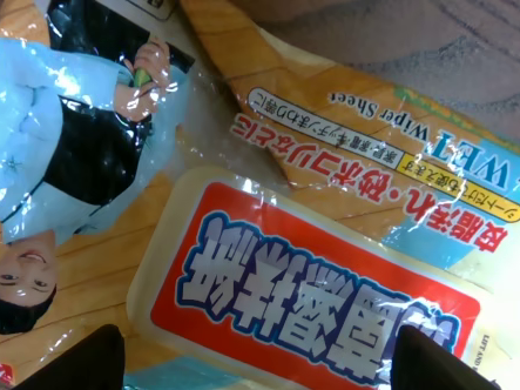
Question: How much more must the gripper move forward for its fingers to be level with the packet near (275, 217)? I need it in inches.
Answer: 0.8

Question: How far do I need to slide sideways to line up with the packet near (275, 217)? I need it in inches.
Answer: right: 0.3

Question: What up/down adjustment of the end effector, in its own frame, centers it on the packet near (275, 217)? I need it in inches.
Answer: up: 1.0

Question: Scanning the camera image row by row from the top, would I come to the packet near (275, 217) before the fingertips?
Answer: yes

